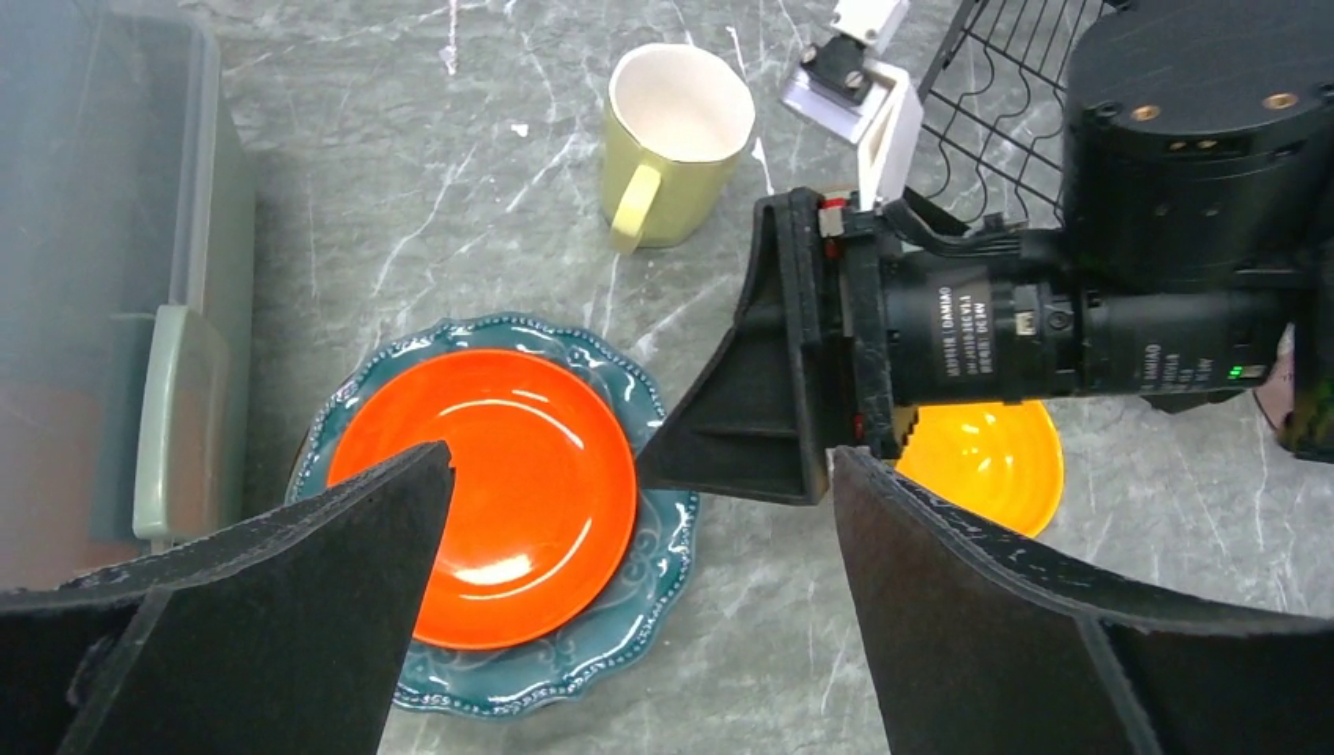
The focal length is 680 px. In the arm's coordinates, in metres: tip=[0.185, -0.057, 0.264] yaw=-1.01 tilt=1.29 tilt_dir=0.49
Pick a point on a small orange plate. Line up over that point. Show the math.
Small orange plate: at (540, 522)
Spot straight below the gripper: (556, 574)
Error right in the picture ≈ -0.010 m
Error up in the picture ≈ 0.026 m
Picture right, in the arm's axes = (cos(yaw), sin(yaw)) = (cos(-1.01), sin(-1.01)) = (0.532, -0.847)
Picture up, in the arm's axes = (-sin(yaw), cos(yaw)) = (0.847, 0.532)
Move = error right × picture right + error up × picture up = -0.010 × (0.532, -0.847) + 0.026 × (0.847, 0.532) = (0.017, 0.022) m
Target = tip + move = (0.185, -0.057) + (0.017, 0.022) = (0.202, -0.035) m
Length of the move = √(0.017² + 0.022²) = 0.028 m
Lined up to begin with (within 0.02 m)? 0.028 ≥ 0.02, so no
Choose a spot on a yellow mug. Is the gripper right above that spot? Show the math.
Yellow mug: at (678, 95)
Spot straight below the gripper: (556, 574)
Error right in the picture ≈ 0.048 m
Error up in the picture ≈ 0.266 m
Picture right, in the arm's axes = (cos(yaw), sin(yaw)) = (cos(-1.01), sin(-1.01)) = (0.532, -0.847)
Picture up, in the arm's axes = (-sin(yaw), cos(yaw)) = (0.847, 0.532)
Move = error right × picture right + error up × picture up = 0.048 × (0.532, -0.847) + 0.266 × (0.847, 0.532) = (0.251, 0.101) m
Target = tip + move = (0.185, -0.057) + (0.251, 0.101) = (0.436, 0.044) m
Length of the move = √(0.251² + 0.101²) = 0.271 m
Lined up (within 0.02 m)? 0.271 ≥ 0.02, so no
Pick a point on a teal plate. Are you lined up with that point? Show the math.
Teal plate: at (488, 685)
Spot straight below the gripper: (556, 574)
Error right in the picture ≈ -0.029 m
Error up in the picture ≈ -0.052 m
Picture right, in the arm's axes = (cos(yaw), sin(yaw)) = (cos(-1.01), sin(-1.01)) = (0.532, -0.847)
Picture up, in the arm's axes = (-sin(yaw), cos(yaw)) = (0.847, 0.532)
Move = error right × picture right + error up × picture up = -0.029 × (0.532, -0.847) + (-0.052) × (0.847, 0.532) = (-0.059, -0.003) m
Target = tip + move = (0.185, -0.057) + (-0.059, -0.003) = (0.126, -0.060) m
Length of the move = √((-0.059)² + (-0.003)²) = 0.059 m
Lined up (within 0.02 m)? 0.059 ≥ 0.02, so no
